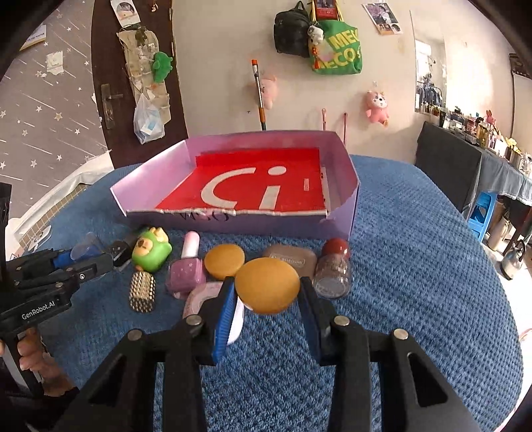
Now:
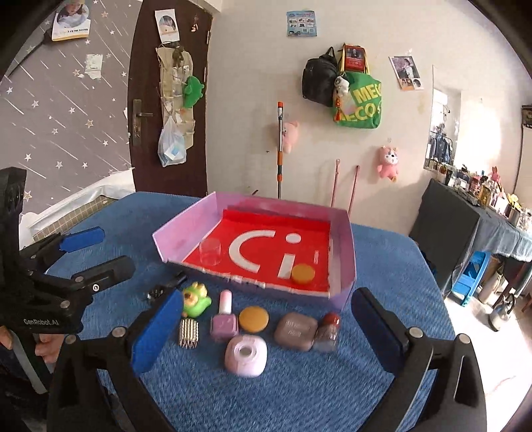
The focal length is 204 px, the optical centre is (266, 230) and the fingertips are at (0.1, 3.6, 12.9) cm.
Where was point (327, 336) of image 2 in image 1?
[331, 269]
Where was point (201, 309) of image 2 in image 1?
[160, 260]
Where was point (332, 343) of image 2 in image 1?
[343, 279]
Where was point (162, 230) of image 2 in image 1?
[121, 183]
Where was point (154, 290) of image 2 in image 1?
[112, 248]
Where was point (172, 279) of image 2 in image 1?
[132, 233]
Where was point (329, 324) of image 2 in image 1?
[332, 254]
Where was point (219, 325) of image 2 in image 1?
[178, 273]
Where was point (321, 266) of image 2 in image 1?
[313, 190]
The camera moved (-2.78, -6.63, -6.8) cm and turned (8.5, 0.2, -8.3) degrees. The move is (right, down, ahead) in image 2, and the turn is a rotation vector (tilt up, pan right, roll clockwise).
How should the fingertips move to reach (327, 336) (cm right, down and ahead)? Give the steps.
Match in image 1: (331, 269)
Lens distortion: too large to triangulate
Depth ≈ 20.9 cm
Right of the camera ≈ 7.1 cm
Down from the camera ≈ 12.4 cm
From the fingertips = (right, down, depth) - fingertips = (7.1, 12.4, 20.9) - (0.1, 3.6, 12.9) = (7.0, 8.8, 8.0) cm
Would closing now pinch that exact spot? no
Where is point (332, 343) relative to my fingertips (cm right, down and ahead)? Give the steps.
Match in image 1: (343, 279)
Lens distortion: too large to triangulate
Depth ≈ 20.2 cm
Right of the camera ≈ 7.7 cm
Down from the camera ≈ 13.0 cm
From the fingertips = (right, down, depth) - fingertips = (7.7, 13.0, 20.2) - (0.1, 3.6, 12.9) = (7.6, 9.4, 7.3) cm
Would closing now pinch that exact spot? no
